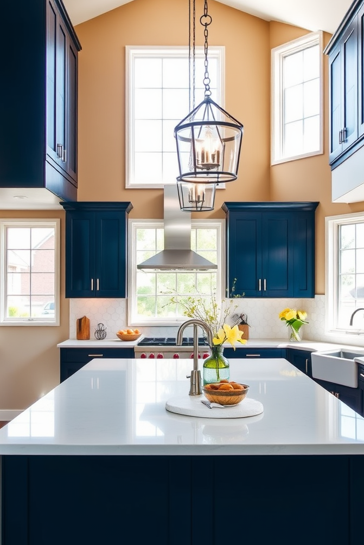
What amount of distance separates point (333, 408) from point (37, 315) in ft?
14.8

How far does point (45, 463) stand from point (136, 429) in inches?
15.0

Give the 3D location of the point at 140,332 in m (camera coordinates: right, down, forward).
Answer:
(-0.48, 0.69, 6.18)

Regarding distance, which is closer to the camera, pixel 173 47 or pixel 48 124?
pixel 48 124

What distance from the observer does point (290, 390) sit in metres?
2.92

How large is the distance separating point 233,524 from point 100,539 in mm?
523

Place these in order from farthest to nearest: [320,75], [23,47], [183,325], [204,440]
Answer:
1. [320,75]
2. [23,47]
3. [183,325]
4. [204,440]

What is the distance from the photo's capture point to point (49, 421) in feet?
7.41

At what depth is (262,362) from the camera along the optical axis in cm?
400

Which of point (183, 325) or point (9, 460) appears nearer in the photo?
point (9, 460)

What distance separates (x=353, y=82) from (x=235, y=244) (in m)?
2.15

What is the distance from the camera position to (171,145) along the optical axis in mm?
6531

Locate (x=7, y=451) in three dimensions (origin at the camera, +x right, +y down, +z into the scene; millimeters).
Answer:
(-631, 646, 1954)

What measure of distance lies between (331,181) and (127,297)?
8.55 feet

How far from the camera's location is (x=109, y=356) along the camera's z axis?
18.6 feet

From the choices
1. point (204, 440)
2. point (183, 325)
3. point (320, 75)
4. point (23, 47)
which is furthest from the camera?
point (320, 75)

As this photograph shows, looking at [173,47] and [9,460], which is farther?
[173,47]

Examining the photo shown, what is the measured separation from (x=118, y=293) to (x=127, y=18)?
130 inches

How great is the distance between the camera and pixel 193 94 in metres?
2.98

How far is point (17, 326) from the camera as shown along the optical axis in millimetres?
6245

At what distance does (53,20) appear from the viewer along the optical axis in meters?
4.94

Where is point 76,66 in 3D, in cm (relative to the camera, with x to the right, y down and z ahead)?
(-123, -242, 637)

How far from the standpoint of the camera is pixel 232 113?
6.43 m
